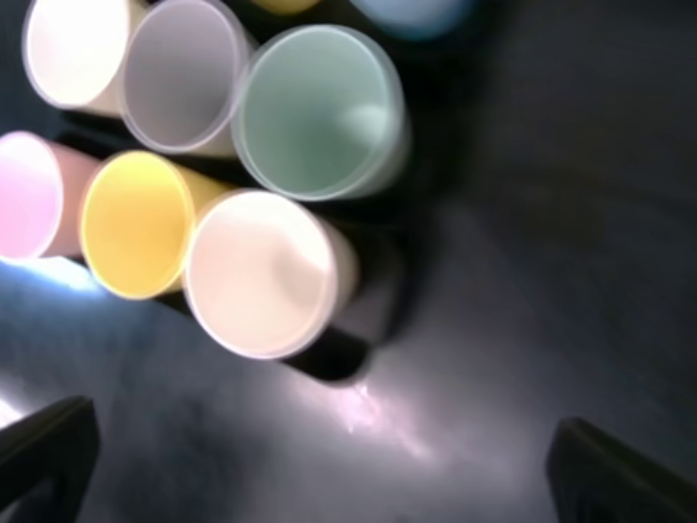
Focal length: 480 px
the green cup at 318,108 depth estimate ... 23 cm
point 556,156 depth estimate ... 26 cm
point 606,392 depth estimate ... 25 cm
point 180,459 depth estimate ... 34 cm
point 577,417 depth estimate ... 26 cm
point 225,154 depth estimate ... 25 cm
